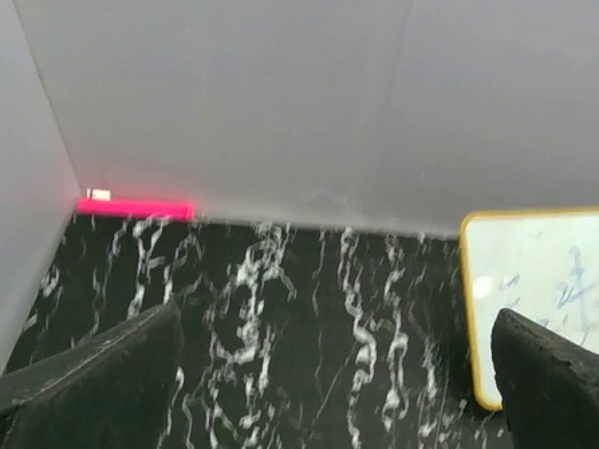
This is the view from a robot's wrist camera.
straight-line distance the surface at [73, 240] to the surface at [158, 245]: 11 centimeters
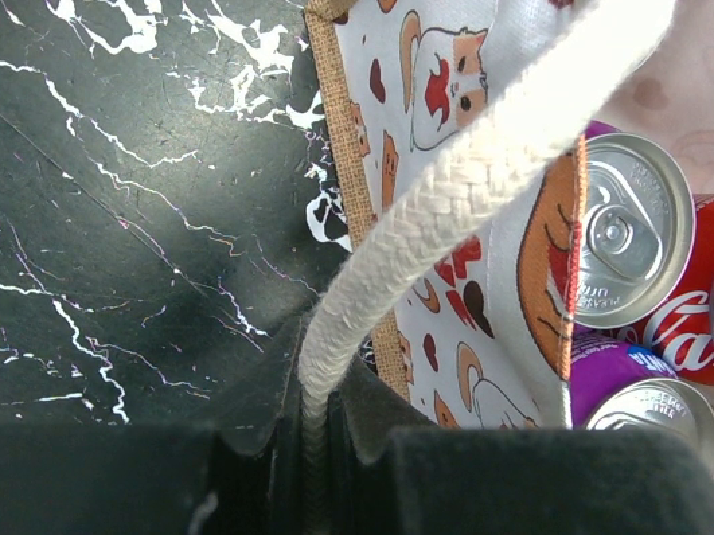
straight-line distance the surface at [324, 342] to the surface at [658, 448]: 6 centimeters
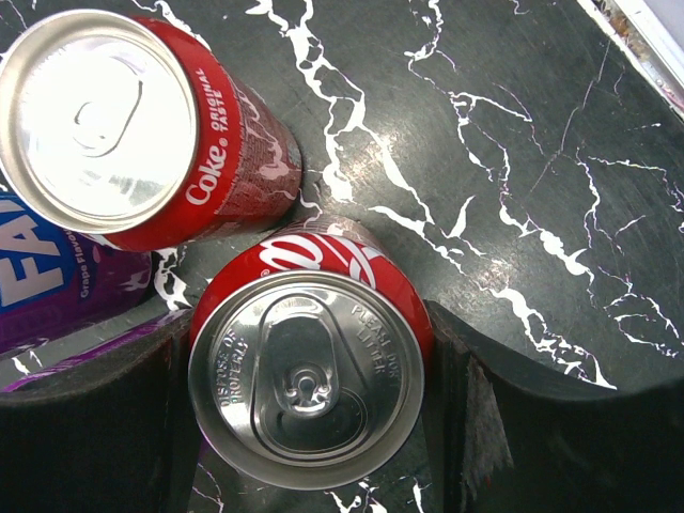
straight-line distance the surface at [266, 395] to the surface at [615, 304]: 19 centimeters
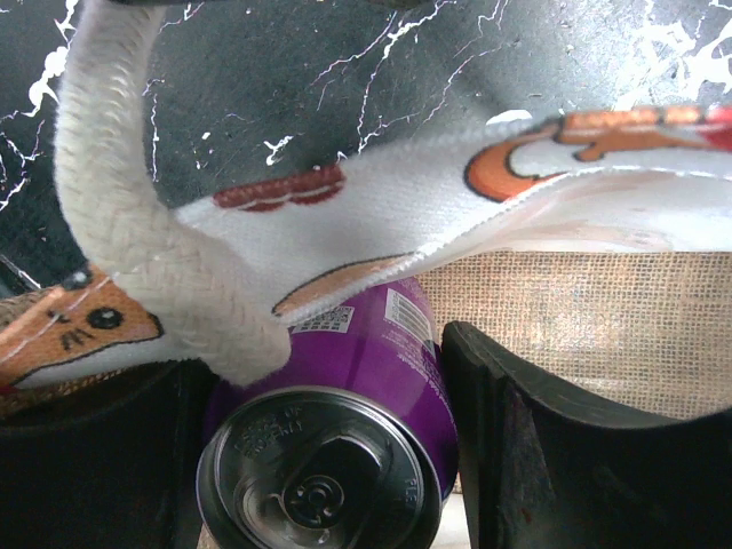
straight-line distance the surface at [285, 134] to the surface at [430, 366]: 13 centimeters
